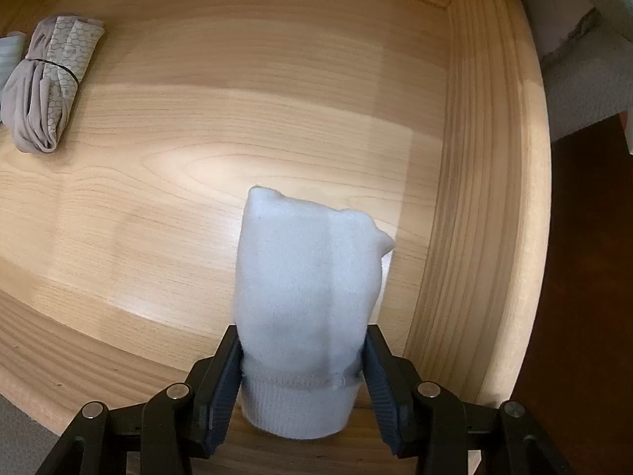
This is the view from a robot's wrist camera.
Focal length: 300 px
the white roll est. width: 5 centimetres
